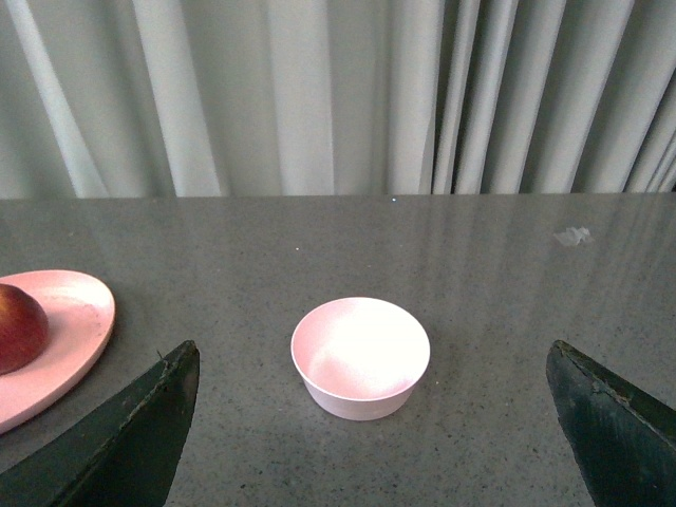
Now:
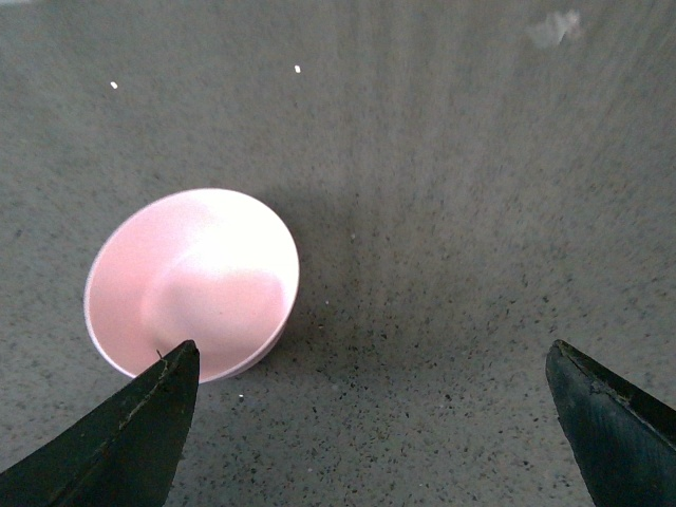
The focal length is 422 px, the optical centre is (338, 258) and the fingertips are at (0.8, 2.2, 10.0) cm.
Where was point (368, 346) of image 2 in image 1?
[470, 412]
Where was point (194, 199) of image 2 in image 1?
[352, 303]
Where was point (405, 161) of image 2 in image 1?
[481, 303]
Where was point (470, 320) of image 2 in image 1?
[543, 402]
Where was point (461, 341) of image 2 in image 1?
[538, 415]
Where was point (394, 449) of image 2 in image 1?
[499, 481]
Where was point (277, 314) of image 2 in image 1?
[409, 380]
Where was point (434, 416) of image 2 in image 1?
[526, 462]
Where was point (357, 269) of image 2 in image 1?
[456, 364]
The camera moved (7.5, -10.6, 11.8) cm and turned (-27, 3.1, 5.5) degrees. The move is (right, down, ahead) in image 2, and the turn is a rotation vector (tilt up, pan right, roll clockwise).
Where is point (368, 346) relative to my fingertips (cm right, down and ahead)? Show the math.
Same point in image 1: (470, 412)
Lens distortion: small
Without the rotation = (470, 412) rotated by (27, -3.1, -5.5) degrees = (443, 195)
Shift in y = 195 − 346 = -151 px
Pixels from centre = 195 − 258 = -63 px
Depth = (focal length × move down − pixels from centre × move ahead) / shift = (422 × (-10.6) − (-63) × 11.8) / (-151) = (-4473.2 − (-743.4)) / (-151) = -3729.8 / (-151) = 24.7 cm
Right of the camera = (x − centre x) × depth / focal length = (368 − 338) × 24.7 / 422 = 1.8 cm
Down from the camera = (y − centre y) × depth / focal length = (346 − 258) × 24.7 / 422 = 5.2 cm
Offset = (right, down, depth) − fingertips = (1.8, 5.2, 24.7) − (0.8, 2.2, 10.0) = (1.0, 3.0, 14.7) cm
Between the fingers? no
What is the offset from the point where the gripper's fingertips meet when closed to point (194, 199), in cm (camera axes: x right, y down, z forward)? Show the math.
Same point in image 1: (352, 303)
Lens distortion: small
Without the rotation = (352, 303) rotated by (27, -3.1, -5.5) degrees = (323, 97)
Shift in x = 323 − 194 = 129 px
Pixels from centre = 323 − 338 = -15 px
Depth = (focal length × move right − pixels from centre × move ahead) / shift = (422 × 7.5 − (-15) × 11.8) / 129 = (3165 − (-177)) / 129 = 3342 / 129 = 25.9 cm
Right of the camera = (x − centre x) × depth / focal length = (194 − 338) × 25.9 / 422 = -8.8 cm
Down from the camera = (y − centre y) × depth / focal length = (199 − 258) × 25.9 / 422 = -3.6 cm
Offset = (right, down, depth) − fingertips = (-8.8, -3.6, 25.9) − (0.8, 2.2, 10.0) = (-9.6, -5.8, 15.9) cm
Between the fingers? no
